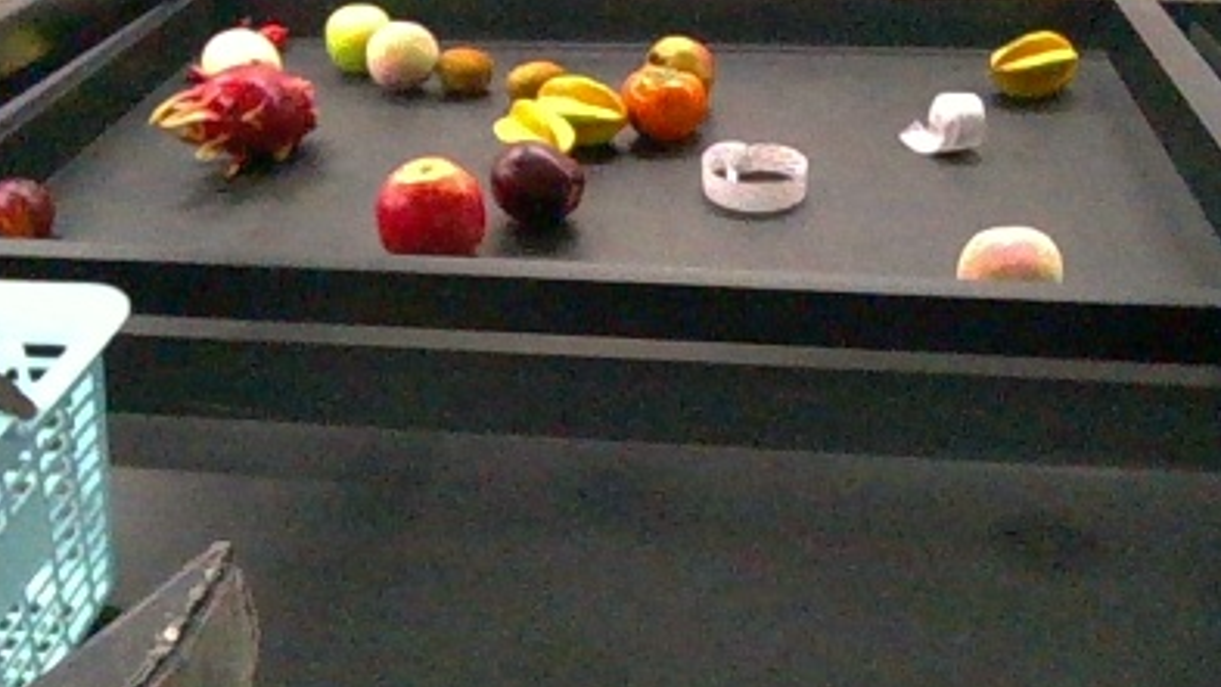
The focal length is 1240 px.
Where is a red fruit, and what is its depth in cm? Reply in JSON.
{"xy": [243, 113], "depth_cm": 115.3}
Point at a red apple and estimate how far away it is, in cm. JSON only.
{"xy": [430, 212], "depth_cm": 100.5}
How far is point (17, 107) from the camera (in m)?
1.174
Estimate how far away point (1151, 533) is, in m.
0.746
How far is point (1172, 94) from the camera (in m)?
1.168
